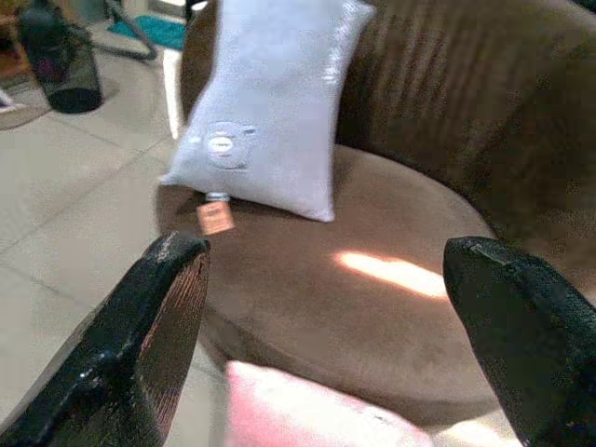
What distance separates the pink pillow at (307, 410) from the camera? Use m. Estimated at 0.493 m.
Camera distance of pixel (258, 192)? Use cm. I'd say 59.5 cm.
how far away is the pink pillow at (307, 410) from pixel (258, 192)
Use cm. The distance is about 31.6 cm.
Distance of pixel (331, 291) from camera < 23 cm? No
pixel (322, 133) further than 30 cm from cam Yes
